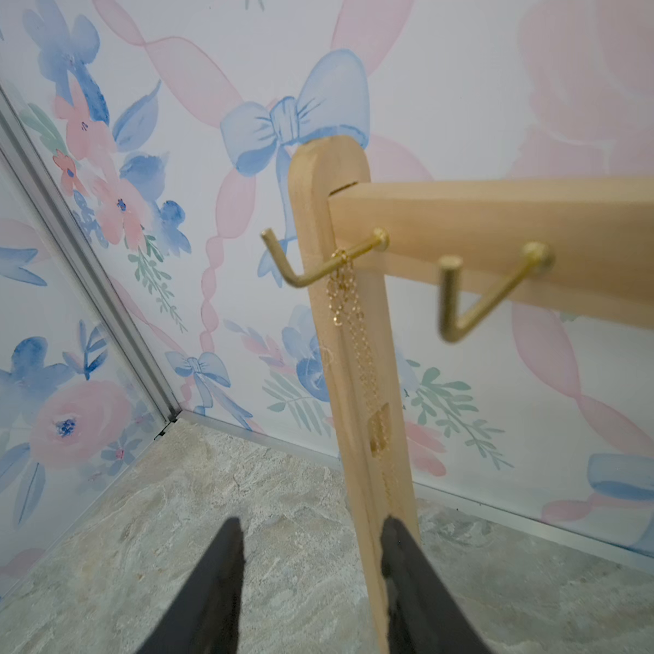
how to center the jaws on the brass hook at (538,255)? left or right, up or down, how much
right 0.043 m / up 0.068 m
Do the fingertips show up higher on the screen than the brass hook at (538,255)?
no
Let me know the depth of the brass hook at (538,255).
approximately 0.071 m
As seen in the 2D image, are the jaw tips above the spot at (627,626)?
yes
